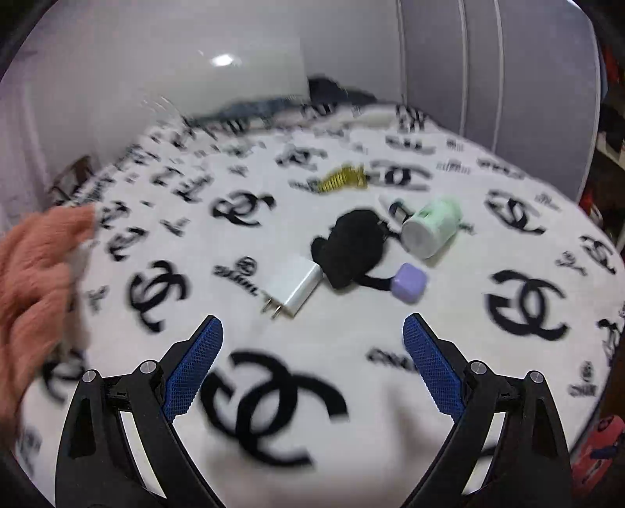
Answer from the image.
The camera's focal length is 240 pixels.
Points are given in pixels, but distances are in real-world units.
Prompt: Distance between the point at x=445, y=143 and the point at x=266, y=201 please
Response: Just about 0.44 meters.

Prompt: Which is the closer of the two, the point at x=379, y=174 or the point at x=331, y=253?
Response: That would be the point at x=331, y=253.

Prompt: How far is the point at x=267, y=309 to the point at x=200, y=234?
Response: Just about 0.18 meters.

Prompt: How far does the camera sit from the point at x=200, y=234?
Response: The depth is 0.32 meters.

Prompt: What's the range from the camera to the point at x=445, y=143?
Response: I'd estimate 0.47 meters.

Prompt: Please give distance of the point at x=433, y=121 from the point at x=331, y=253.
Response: About 0.66 meters, straight-line.

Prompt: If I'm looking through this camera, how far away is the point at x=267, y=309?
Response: 0.22 meters or so.

